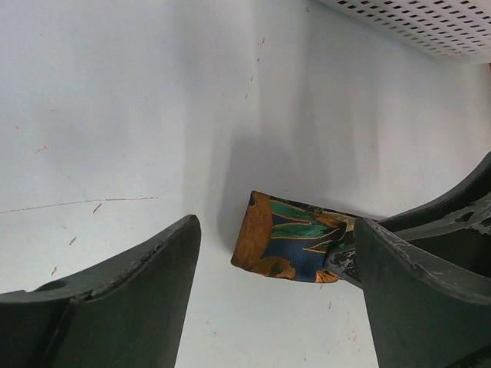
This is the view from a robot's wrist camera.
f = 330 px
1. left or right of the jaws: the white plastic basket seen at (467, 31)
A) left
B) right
B)
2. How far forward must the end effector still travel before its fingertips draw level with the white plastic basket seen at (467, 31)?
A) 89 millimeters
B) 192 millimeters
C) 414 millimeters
B)
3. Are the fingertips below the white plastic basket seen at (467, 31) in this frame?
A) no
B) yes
B)
